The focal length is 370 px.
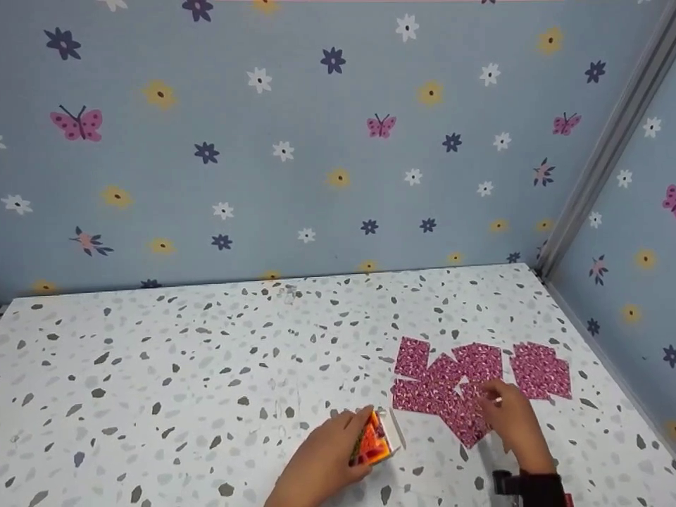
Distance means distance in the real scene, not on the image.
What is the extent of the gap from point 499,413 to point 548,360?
0.879ft

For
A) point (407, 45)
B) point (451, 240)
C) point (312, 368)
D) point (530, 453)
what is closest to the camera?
point (530, 453)

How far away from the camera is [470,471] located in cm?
53.2

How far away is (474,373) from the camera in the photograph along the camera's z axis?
0.66 metres

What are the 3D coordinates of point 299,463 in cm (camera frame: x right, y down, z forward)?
(-4.1, 23.4, 41.9)

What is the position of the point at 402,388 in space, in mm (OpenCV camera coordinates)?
(114, 236, 635)

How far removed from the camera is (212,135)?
2.103ft

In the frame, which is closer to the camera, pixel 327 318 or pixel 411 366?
pixel 411 366

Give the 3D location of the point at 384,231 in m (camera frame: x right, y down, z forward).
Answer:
(0.101, -0.049, 0.795)

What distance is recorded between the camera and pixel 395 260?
851 mm

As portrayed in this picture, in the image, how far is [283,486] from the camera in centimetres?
39.6

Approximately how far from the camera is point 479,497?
0.51m

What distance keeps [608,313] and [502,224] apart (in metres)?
0.30

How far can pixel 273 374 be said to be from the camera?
65.6 cm

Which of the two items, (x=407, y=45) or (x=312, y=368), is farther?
(x=312, y=368)

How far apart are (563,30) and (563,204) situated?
37.0cm

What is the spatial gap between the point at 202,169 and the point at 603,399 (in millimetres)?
824

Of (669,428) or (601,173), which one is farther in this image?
(601,173)

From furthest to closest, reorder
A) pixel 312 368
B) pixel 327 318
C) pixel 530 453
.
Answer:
pixel 327 318 > pixel 312 368 > pixel 530 453

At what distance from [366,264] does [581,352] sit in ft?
1.59

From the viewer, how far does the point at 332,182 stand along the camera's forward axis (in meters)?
0.71

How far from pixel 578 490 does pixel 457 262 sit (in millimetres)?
499

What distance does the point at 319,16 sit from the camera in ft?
1.80
